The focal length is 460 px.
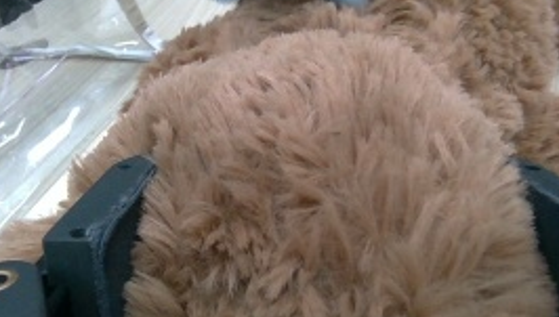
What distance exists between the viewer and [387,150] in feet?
0.25

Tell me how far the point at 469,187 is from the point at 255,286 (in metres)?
0.04

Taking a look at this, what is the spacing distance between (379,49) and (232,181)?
4.1 cm

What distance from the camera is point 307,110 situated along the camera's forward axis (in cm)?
8.1

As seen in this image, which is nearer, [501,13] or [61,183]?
[501,13]

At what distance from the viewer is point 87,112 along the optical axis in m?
0.32

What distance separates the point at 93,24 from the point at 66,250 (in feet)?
1.02

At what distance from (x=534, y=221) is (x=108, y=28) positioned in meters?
0.33

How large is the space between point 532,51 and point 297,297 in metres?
0.13

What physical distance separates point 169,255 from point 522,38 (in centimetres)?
13.3

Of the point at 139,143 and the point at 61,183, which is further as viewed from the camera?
the point at 61,183

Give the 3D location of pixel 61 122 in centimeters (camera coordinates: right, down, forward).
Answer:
(-15.3, -2.5, 32.0)

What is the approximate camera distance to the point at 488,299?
69mm

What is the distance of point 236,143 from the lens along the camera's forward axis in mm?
79

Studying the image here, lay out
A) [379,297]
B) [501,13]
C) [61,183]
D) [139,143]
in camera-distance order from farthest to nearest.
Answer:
[61,183] → [501,13] → [139,143] → [379,297]

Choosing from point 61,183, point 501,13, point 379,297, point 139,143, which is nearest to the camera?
point 379,297

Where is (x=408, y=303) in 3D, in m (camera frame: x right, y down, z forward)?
(0.019, 0.021, 0.065)

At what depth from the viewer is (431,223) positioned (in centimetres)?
7.0

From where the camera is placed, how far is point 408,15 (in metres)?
0.14

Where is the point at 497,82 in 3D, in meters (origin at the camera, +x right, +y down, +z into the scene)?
(0.065, -0.023, 0.136)

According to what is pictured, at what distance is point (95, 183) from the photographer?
82 mm

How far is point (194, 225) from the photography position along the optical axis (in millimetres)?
75

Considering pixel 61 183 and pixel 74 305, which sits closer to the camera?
pixel 74 305
